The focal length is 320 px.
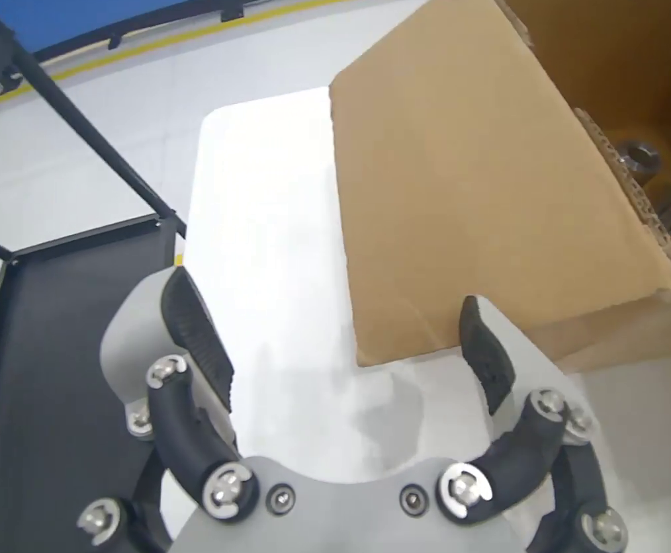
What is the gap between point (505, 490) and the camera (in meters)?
0.06

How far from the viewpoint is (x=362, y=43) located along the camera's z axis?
1516 millimetres

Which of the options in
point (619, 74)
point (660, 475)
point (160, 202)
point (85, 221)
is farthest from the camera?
point (85, 221)

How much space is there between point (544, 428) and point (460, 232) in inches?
3.90

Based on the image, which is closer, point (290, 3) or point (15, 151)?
point (15, 151)

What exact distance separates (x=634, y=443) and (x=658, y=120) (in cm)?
32.6

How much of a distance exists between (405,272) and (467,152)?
68 millimetres

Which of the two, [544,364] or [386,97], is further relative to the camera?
[386,97]

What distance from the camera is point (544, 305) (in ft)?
0.41

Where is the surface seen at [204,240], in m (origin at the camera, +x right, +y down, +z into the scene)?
(-0.133, -0.037, 0.324)

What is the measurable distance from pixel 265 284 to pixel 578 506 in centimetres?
26.0

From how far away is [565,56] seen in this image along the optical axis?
235mm

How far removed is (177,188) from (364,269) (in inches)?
50.81

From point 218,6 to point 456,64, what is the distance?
2.28 meters

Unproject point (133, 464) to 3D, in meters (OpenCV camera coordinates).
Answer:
(-0.050, 0.046, 0.076)

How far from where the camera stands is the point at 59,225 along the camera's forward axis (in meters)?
1.22

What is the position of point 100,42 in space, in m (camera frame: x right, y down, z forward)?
(-1.441, -1.430, 1.867)

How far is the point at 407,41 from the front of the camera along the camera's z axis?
0.21 m

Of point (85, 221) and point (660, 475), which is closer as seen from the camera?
point (660, 475)

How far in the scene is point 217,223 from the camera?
0.33 m

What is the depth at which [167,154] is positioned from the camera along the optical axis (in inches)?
53.37

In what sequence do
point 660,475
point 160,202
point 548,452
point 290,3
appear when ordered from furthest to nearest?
1. point 290,3
2. point 160,202
3. point 660,475
4. point 548,452

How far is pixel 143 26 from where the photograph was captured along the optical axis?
1.80 m
